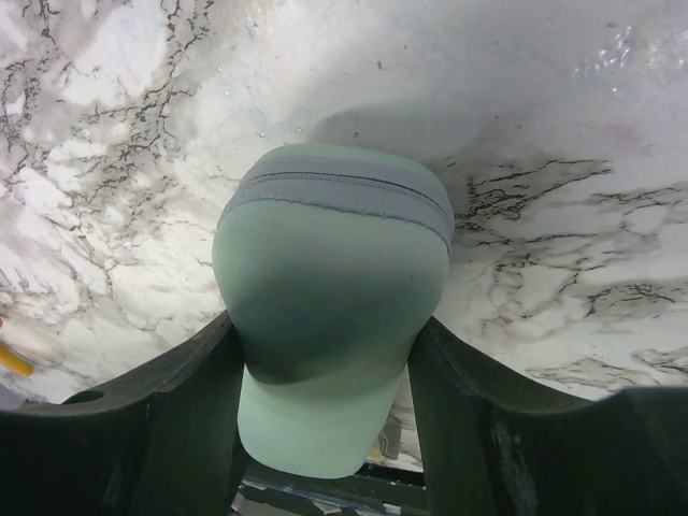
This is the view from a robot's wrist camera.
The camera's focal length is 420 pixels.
<question>What depth does the camera see the spot at pixel (392, 278) at? (in cm)</question>
<answer>Roughly 10.7 centimetres</answer>
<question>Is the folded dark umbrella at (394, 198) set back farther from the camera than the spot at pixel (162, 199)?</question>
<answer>Not found</answer>
<question>Do you have the worktop in sight?</question>
<answer>Yes</answer>
